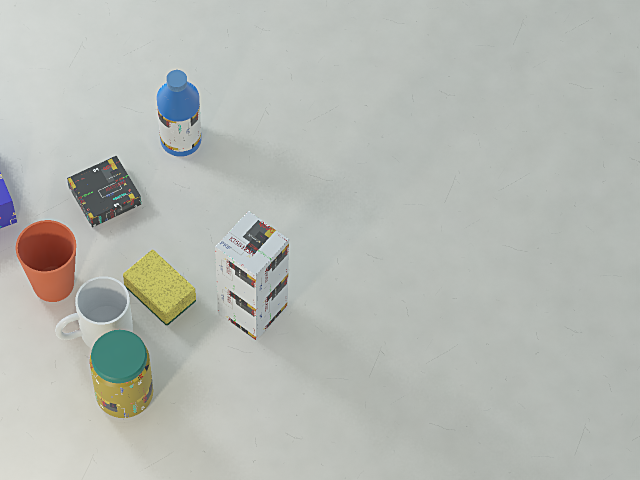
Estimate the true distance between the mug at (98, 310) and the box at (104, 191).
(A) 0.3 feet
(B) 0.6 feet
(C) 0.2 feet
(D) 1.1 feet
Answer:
B
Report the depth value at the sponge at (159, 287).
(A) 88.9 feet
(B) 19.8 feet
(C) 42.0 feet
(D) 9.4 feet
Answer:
D
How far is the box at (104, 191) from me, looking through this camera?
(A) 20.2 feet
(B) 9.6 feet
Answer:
B
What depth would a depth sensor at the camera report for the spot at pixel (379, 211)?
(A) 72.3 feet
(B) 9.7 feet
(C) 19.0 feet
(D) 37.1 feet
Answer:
B
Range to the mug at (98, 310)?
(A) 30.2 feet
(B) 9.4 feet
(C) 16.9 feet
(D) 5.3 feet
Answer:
B
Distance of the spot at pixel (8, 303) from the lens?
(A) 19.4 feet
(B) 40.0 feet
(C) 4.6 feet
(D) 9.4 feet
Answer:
D
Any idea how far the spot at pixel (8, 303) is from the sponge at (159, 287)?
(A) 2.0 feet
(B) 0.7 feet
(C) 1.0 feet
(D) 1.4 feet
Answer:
B
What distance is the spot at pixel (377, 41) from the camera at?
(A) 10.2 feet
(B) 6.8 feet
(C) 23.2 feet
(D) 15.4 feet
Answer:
A
